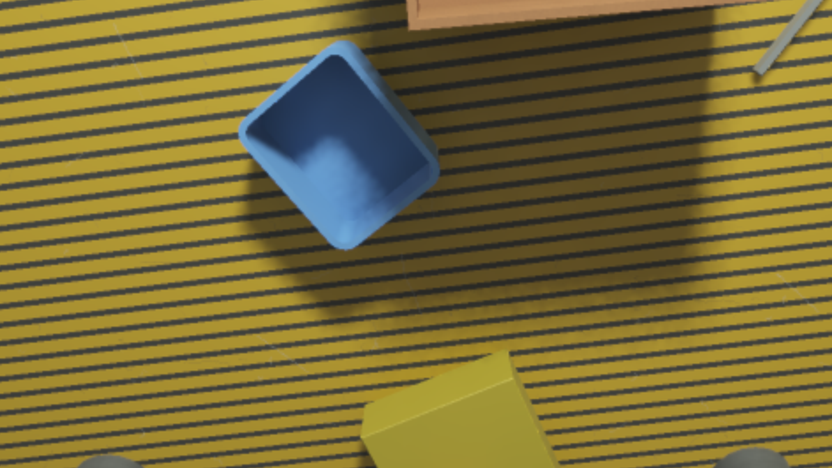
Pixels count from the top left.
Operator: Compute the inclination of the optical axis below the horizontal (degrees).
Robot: 73
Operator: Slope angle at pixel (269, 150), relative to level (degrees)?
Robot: 89
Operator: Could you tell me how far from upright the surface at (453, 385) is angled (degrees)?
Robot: 0
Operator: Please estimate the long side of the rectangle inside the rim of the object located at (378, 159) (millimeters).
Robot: 62
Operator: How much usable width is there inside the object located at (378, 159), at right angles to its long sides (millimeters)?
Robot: 51
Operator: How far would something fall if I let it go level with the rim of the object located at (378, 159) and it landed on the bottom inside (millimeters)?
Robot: 33
